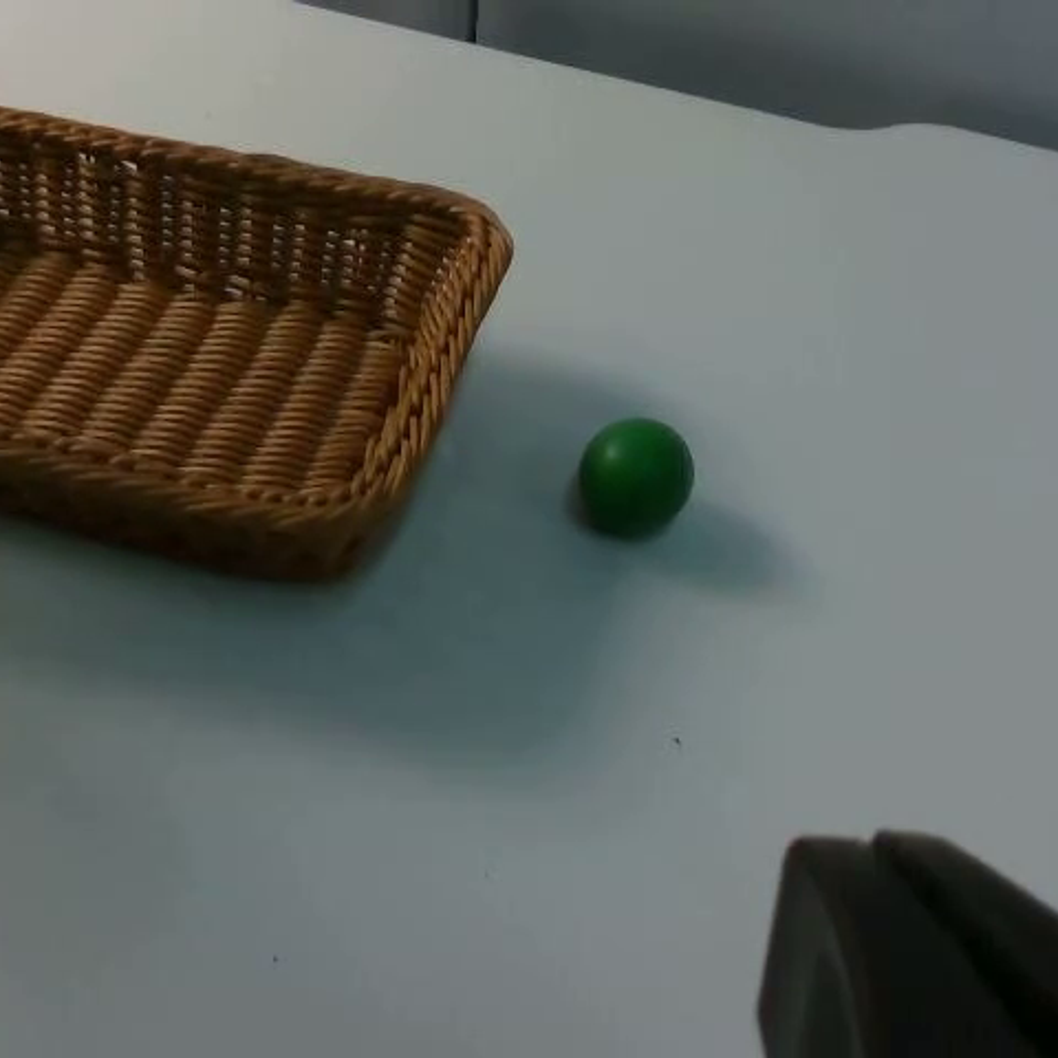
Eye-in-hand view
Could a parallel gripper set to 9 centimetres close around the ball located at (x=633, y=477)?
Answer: yes
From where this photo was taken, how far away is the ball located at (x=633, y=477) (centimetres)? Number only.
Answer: 49.2
